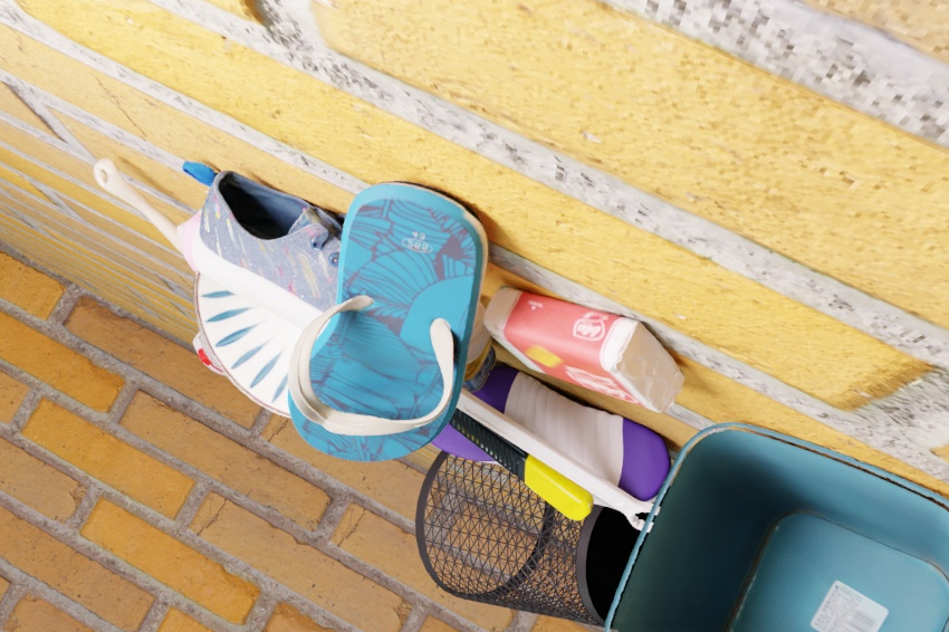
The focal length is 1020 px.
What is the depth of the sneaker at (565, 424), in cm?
95.1
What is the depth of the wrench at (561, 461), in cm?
83.1
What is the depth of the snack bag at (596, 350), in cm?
65.9
